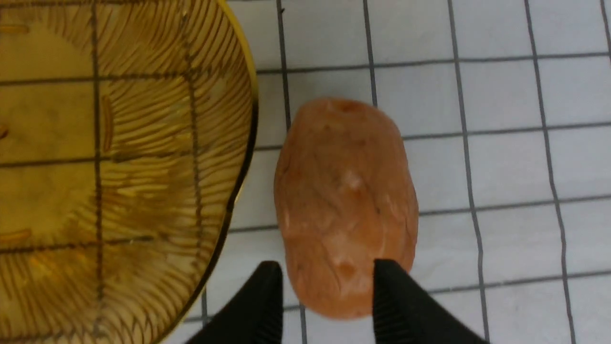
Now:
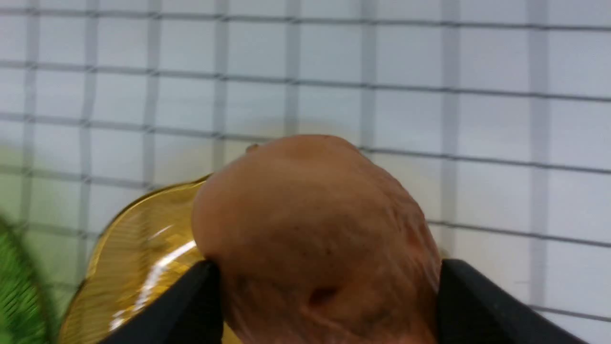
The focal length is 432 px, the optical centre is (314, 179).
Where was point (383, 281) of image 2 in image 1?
moved
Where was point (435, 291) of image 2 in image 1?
on the gripper
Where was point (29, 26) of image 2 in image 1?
out of view
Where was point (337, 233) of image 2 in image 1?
moved
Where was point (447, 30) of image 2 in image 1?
out of view
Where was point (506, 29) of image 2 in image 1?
out of view
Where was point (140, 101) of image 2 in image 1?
out of view
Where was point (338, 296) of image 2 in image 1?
moved
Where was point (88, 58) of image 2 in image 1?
out of view
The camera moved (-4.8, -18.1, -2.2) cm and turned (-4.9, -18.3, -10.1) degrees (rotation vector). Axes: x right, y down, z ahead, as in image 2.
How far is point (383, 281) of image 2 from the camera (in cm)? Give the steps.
In image 1: it moved, so can't triangulate
Estimated depth ≈ 10.4 cm
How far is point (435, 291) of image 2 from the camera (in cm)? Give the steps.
In image 1: it moves with the camera, so can't triangulate
Estimated depth ≈ 11.6 cm
